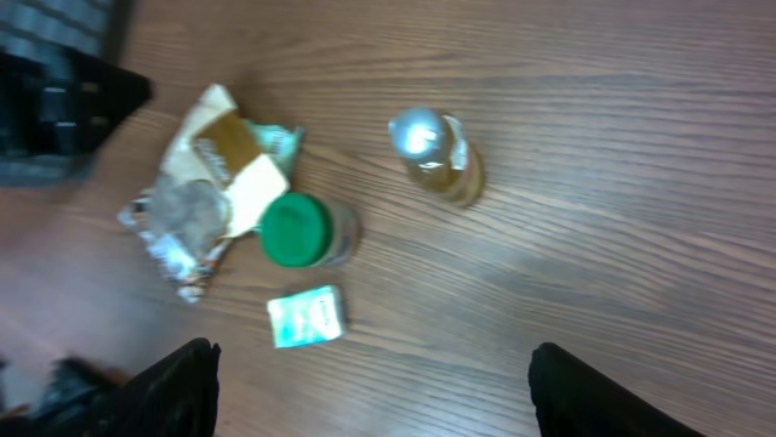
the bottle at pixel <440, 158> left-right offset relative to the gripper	right by 0.03 m
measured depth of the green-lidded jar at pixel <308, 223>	0.34 m
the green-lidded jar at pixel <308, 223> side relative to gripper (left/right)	left
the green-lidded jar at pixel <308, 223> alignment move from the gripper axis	left by 0.07 m, down by 0.08 m
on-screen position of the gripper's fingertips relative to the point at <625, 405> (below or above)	above
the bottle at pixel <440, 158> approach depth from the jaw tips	0.16 m
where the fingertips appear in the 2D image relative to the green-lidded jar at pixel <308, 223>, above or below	below
